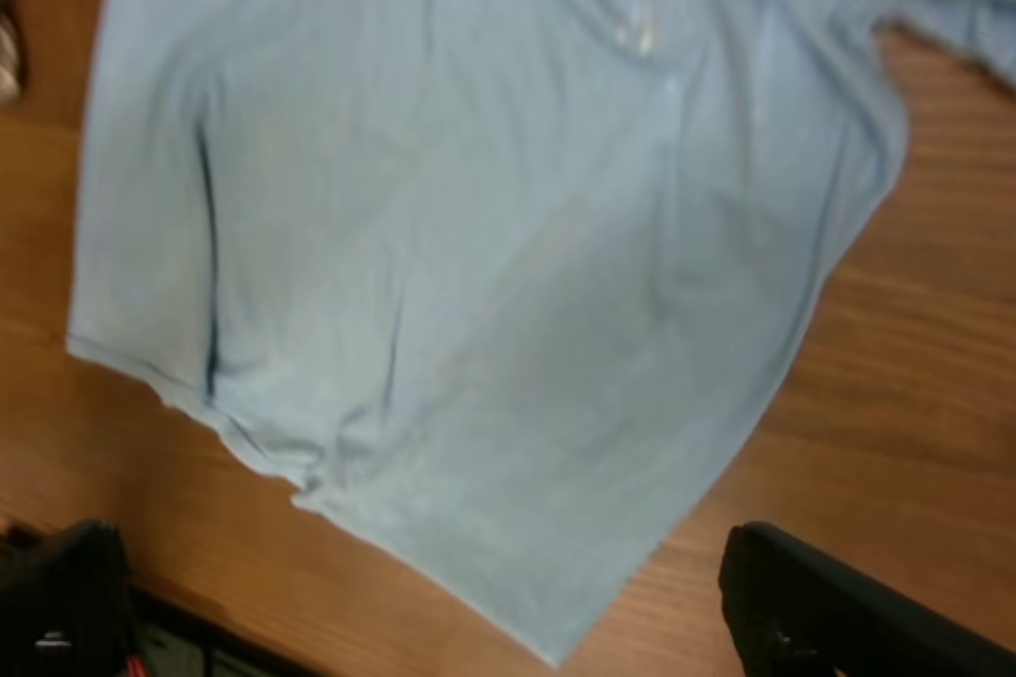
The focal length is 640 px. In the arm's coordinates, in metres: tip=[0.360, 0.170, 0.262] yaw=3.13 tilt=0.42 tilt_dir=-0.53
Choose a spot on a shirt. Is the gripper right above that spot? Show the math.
Shirt: at (482, 194)
Spot straight below the gripper: (607, 279)
Gap right in the image ~ -0.072 m
Gap up in the image ~ 0.043 m
Image right, in the arm's axes = (cos(yaw), sin(yaw)) = (cos(3.13), sin(3.13)) = (-1.000, 0.012)
Image up, in the arm's axes = (-sin(yaw), cos(yaw)) = (-0.012, -1.000)
Move = gap right * image right + gap up * image up = -0.072 * (-1.000, 0.012) + 0.043 * (-0.012, -1.000) = (0.071, -0.044) m
Goal = tip + move = (0.360, 0.170) + (0.071, -0.044) = (0.431, 0.126) m
Distance to move = sqrt(0.071**2 + (-0.044)**2) = 0.084 m
Lined up (within 0.02 m)? 0.084 >= 0.02, so no
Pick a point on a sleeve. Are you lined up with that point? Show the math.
Sleeve: at (983, 8)
Spot straight below the gripper: (607, 279)
Gap right in the image ~ 0.143 m
Gap up in the image ~ 0.124 m
Image right, in the arm's axes = (cos(yaw), sin(yaw)) = (cos(3.13), sin(3.13)) = (-1.000, 0.012)
Image up, in the arm's axes = (-sin(yaw), cos(yaw)) = (-0.012, -1.000)
Move = gap right * image right + gap up * image up = 0.143 * (-1.000, 0.012) + 0.124 * (-0.012, -1.000) = (-0.144, -0.122) m
Goal = tip + move = (0.360, 0.170) + (-0.144, -0.122) = (0.216, 0.048) m
Distance to move = sqrt((-0.144)**2 + (-0.122)**2) = 0.189 m
Lined up (within 0.02 m)? 0.189 >= 0.02, so no
